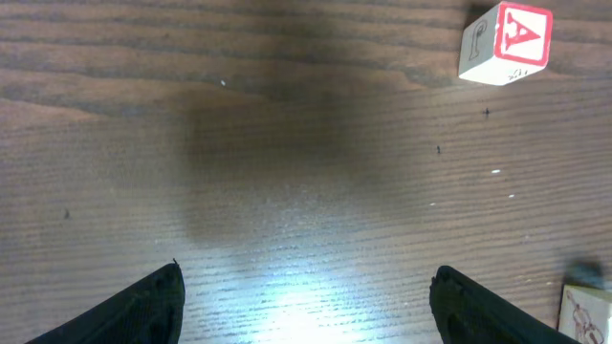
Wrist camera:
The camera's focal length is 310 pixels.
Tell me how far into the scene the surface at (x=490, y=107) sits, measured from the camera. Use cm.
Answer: 18.5 cm
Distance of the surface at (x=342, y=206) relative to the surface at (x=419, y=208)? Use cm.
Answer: 4.5 cm
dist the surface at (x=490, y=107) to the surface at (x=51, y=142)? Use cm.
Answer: 24.1 cm
